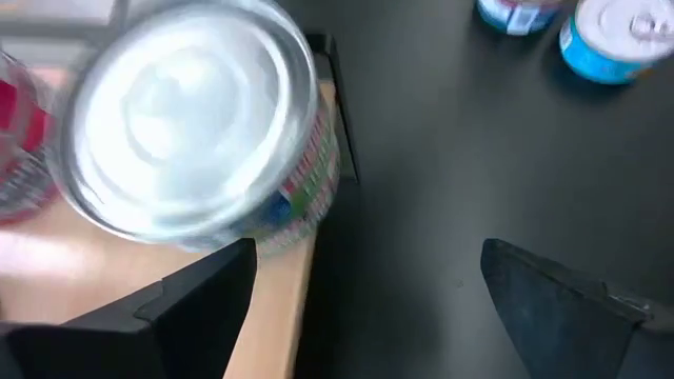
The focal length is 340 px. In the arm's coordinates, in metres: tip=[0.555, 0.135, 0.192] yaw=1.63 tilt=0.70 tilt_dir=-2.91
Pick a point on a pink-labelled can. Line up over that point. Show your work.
Pink-labelled can: pixel (26, 183)
Going straight down, the gripper lands at: (385, 290)
Offset right in the picture ≈ -0.158 m
Offset up in the picture ≈ 0.037 m
Picture right, in the arm's axes = (cos(yaw), sin(yaw)) = (cos(1.63), sin(1.63)) = (-0.059, 0.998)
Picture up, in the arm's axes = (-sin(yaw), cos(yaw)) = (-0.998, -0.059)
Move = offset right × picture right + offset up × picture up = -0.158 × (-0.059, 0.998) + 0.037 × (-0.998, -0.059) = (-0.028, -0.160) m
Target = tip + move = (0.555, 0.135) + (-0.028, -0.160) = (0.527, -0.025) m
Distance to move = √((-0.028)² + (-0.160)²) = 0.162 m
Lined up before moving (within 0.02 m)? 0.162 ≥ 0.02, so no
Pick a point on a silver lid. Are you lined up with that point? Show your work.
Silver lid: pixel (187, 117)
Going straight down, the gripper lands at: (385, 290)
Offset right in the picture ≈ -0.053 m
Offset up in the picture ≈ 0.038 m
Picture right, in the arm's axes = (cos(yaw), sin(yaw)) = (cos(1.63), sin(1.63)) = (-0.059, 0.998)
Picture up, in the arm's axes = (-sin(yaw), cos(yaw)) = (-0.998, -0.059)
Move = offset right × picture right + offset up × picture up = -0.053 × (-0.059, 0.998) + 0.038 × (-0.998, -0.059) = (-0.035, -0.055) m
Target = tip + move = (0.555, 0.135) + (-0.035, -0.055) = (0.520, 0.080) m
Distance to move = √((-0.035)² + (-0.055)²) = 0.065 m
Lined up (within 0.02 m)? 0.065 ≥ 0.02, so no
